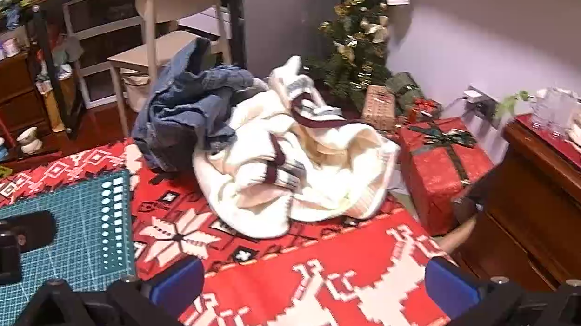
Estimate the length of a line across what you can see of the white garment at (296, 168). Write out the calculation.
Real span: about 17.7 cm
Edges: (239, 232), (342, 119)
Apparent span = sqrt((342 - 239)^2 + (232 - 119)^2) = 153 px
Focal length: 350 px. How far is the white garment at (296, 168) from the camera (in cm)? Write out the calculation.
Depth = focal length * real span / apparent span = 350 * 17.7 / 153 = 40.5 cm
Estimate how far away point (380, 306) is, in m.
0.313
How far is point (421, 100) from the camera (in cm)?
129.3
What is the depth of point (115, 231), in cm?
37.2
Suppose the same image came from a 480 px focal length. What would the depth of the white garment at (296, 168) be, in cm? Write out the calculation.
Depth = focal length * real span / apparent span = 480 * 17.7 / 153 = 55.5 cm
